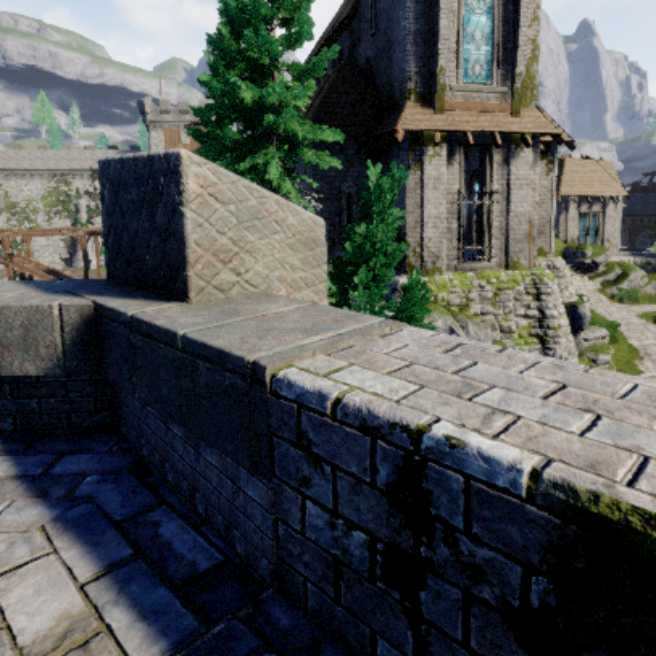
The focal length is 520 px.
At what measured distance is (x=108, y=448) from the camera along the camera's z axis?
154 inches

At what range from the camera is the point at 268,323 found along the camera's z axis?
9.49 ft

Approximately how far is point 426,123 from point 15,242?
7101 centimetres

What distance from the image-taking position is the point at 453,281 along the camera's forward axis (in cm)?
2015

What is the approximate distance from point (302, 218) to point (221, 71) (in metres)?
18.7

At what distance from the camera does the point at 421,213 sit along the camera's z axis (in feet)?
63.7

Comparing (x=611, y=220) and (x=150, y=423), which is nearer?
(x=150, y=423)

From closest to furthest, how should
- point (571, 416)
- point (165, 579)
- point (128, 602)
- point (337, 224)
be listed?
point (571, 416) < point (128, 602) < point (165, 579) < point (337, 224)

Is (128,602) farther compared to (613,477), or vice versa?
(128,602)

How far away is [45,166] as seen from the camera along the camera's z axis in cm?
7026

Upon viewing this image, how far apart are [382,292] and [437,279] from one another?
12.1 metres

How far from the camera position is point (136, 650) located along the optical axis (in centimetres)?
226

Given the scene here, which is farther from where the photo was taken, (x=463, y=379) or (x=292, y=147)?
(x=292, y=147)

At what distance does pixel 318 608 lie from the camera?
7.54 ft

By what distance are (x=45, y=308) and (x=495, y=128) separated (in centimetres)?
1905

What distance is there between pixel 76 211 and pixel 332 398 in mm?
80801

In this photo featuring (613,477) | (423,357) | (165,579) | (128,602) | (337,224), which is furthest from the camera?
(337,224)

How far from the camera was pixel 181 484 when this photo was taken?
10.5 feet

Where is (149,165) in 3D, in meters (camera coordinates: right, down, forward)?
(-1.20, -1.11, 3.46)

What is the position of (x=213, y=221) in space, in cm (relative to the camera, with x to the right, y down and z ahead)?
(-75, -71, 339)

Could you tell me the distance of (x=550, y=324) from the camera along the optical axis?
20835 millimetres

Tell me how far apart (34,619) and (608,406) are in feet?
8.17

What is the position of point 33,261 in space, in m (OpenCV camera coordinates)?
(-28.53, -6.72, 52.05)
